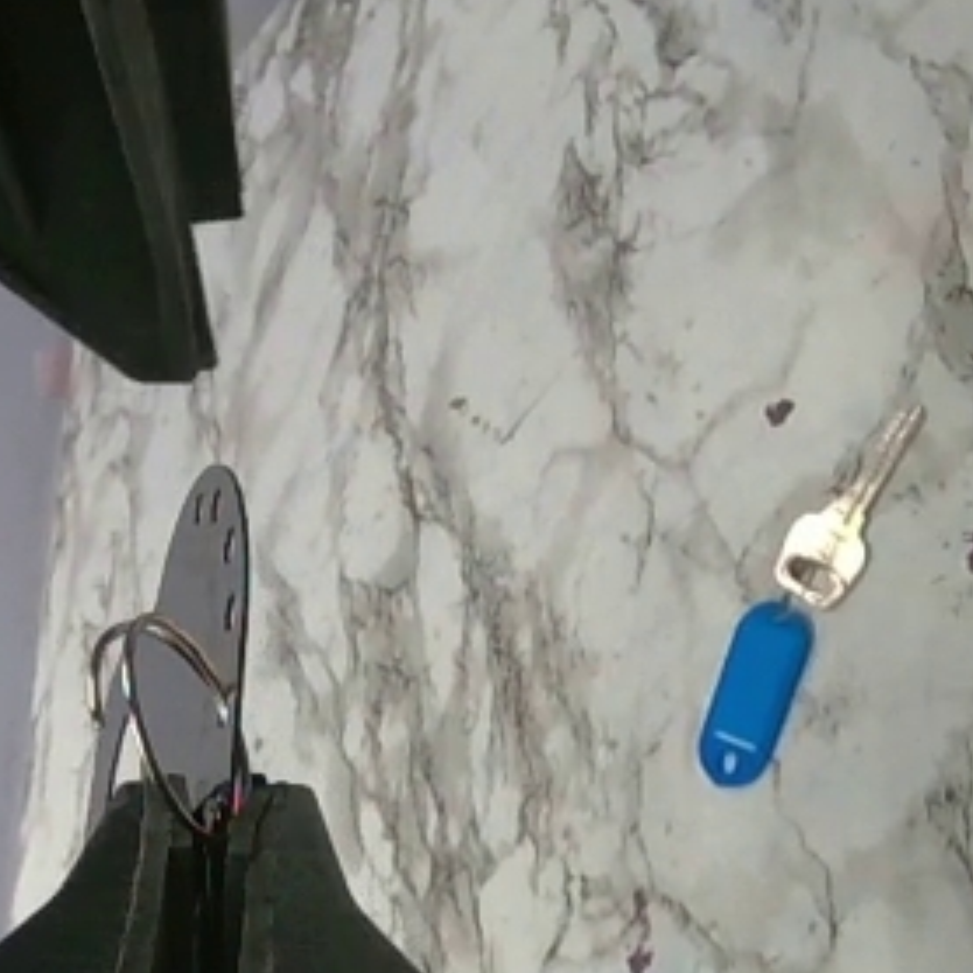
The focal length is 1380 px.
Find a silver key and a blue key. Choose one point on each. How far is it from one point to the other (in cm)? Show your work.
Silver key: pixel (824, 551), depth ≈ 34.3 cm
Blue key: pixel (771, 649), depth ≈ 34.5 cm
Offset in the image plane ≈ 2.8 cm
Depth offset = 34.5 − 34.3 = 0.2 cm
Total distance = √(offset in the image plane² + depth offset²) = √(2.8² + 0.2²) = 2.8 cm
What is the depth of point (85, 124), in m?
0.211
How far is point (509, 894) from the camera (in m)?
0.416
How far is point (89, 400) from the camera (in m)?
0.911
